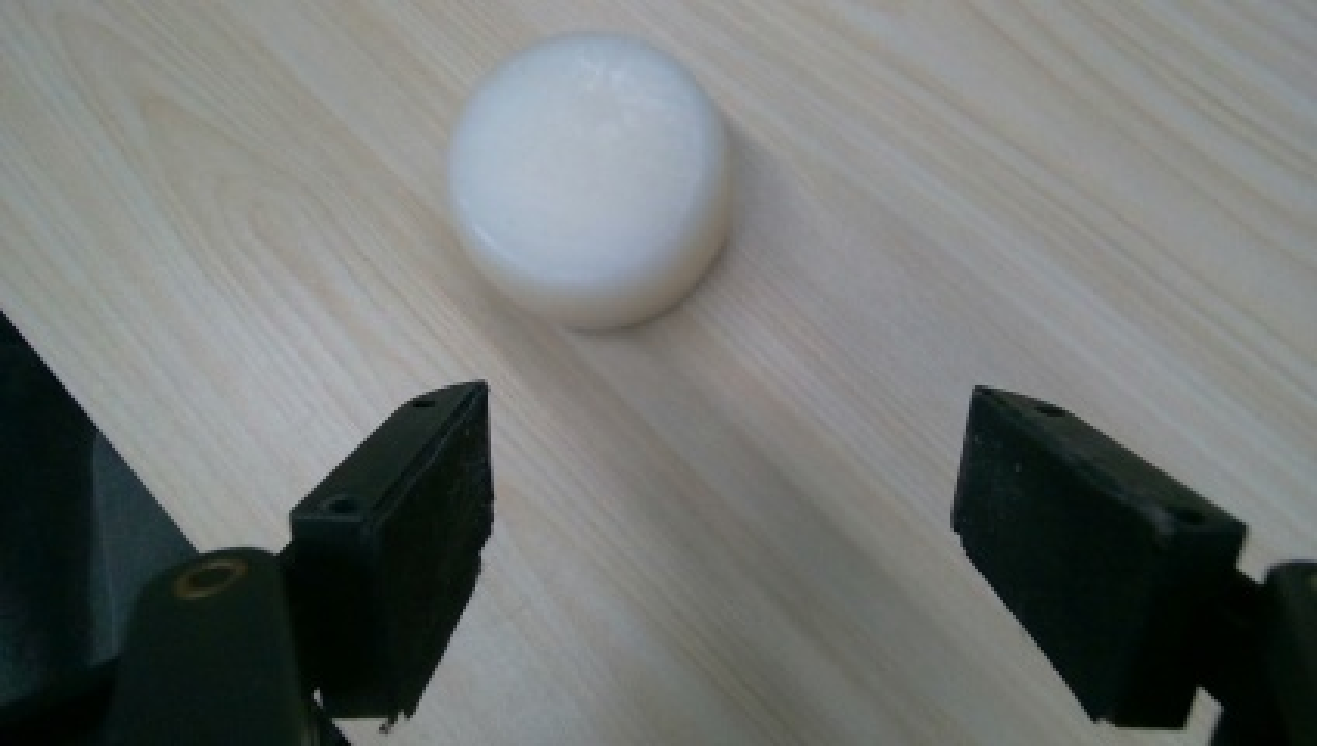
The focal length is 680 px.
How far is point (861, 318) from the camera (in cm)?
17.0
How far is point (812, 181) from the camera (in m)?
0.18
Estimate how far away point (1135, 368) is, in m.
0.16
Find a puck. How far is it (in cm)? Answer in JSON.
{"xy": [594, 175], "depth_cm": 14.4}
